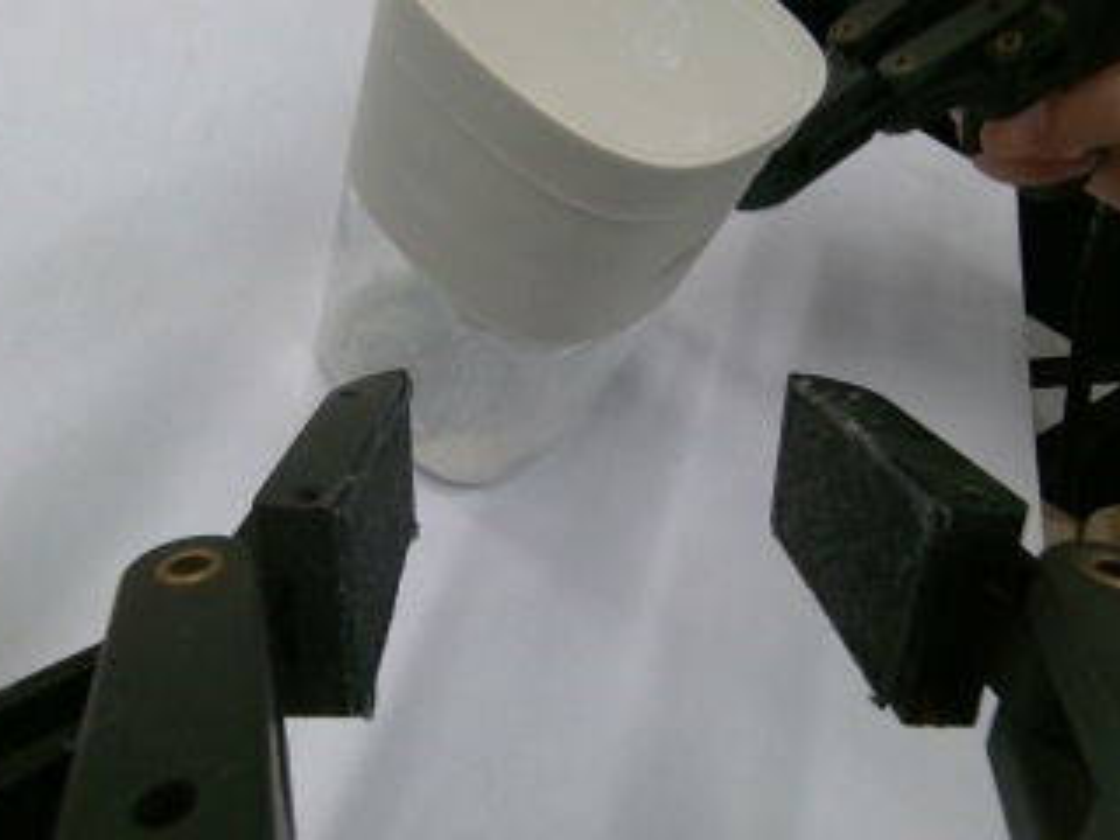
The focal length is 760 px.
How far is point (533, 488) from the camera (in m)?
0.22
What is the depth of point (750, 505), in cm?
23.8
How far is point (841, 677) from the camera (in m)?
0.22
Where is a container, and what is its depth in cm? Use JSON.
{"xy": [568, 131], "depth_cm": 12.5}
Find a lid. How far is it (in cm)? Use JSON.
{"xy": [621, 96], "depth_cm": 13.1}
